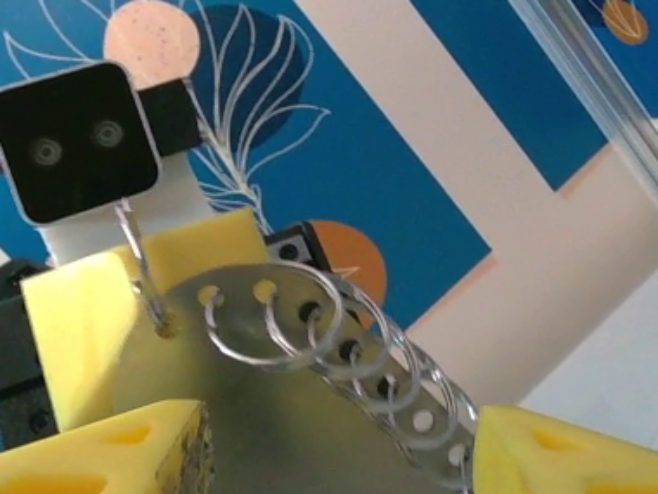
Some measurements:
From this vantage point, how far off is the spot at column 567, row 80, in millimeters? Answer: 819 millimetres.
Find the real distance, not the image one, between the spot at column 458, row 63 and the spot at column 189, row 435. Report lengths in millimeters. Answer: 762 millimetres.
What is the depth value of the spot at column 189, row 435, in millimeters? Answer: 87 millimetres.
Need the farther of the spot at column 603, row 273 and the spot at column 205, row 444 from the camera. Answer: The spot at column 603, row 273.
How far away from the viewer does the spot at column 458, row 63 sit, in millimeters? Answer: 789 millimetres.
